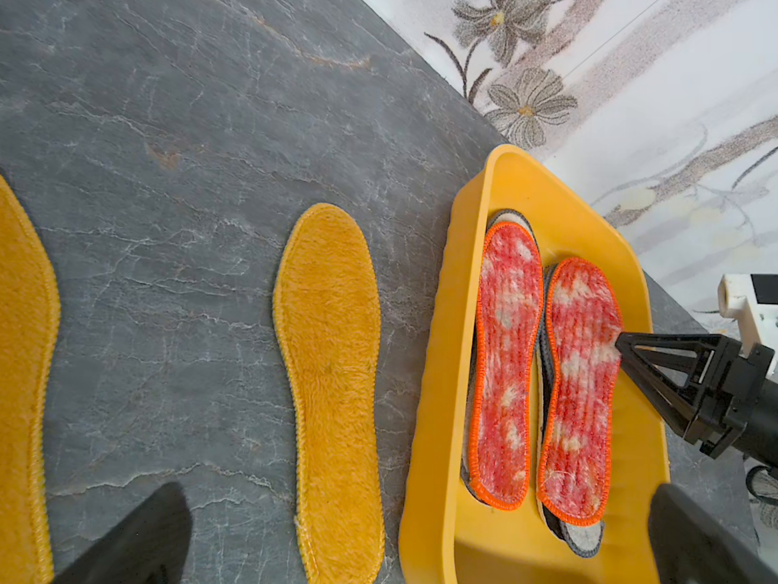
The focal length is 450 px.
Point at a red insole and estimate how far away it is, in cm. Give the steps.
Position in the image: (583, 318)
Endpoints: (573, 523), (587, 262)
Size in pixels = √((587 - 573)² + (523 - 262)²) = 261 px
Real size ≈ 22.8 cm
Distance = focal length · real size / size in pixels = 450 · 22.8 / 261 = 39.3 cm
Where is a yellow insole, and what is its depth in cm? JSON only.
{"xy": [326, 287], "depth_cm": 31.1}
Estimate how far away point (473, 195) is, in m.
0.367
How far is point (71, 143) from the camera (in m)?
0.246
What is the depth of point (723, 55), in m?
0.462
